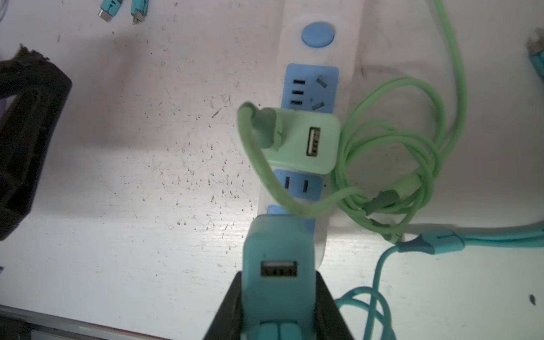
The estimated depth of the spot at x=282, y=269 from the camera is 7.4 cm.
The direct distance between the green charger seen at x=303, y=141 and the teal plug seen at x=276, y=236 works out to 4.1 cm.
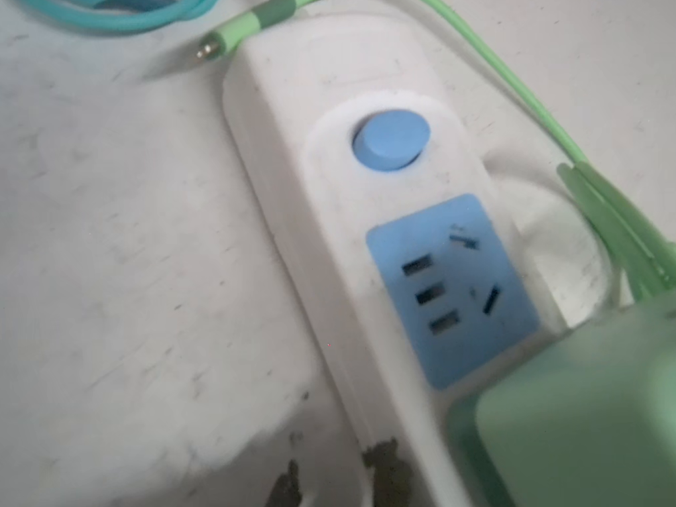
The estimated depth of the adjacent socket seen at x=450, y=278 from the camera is 10.1 cm.
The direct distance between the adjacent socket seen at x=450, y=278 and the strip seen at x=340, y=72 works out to 5.4 cm.
